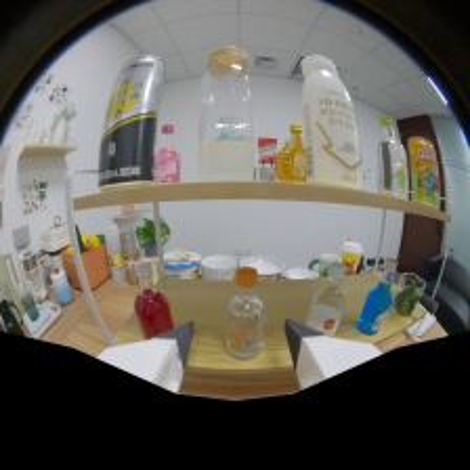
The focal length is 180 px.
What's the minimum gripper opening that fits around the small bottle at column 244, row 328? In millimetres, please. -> From the image, the width of the small bottle at column 244, row 328 is estimated at 32 mm.
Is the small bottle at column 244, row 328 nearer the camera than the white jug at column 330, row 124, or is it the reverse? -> From the camera's viewpoint, the closer of the small bottle at column 244, row 328 and the white jug at column 330, row 124 is the white jug.
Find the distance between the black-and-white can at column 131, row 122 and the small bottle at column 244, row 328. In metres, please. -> Between the black-and-white can at column 131, row 122 and the small bottle at column 244, row 328, the distance is 0.200 m.
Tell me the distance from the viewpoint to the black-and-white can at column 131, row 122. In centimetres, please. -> From where the picture was taken, the black-and-white can at column 131, row 122 is about 10.8 cm away.
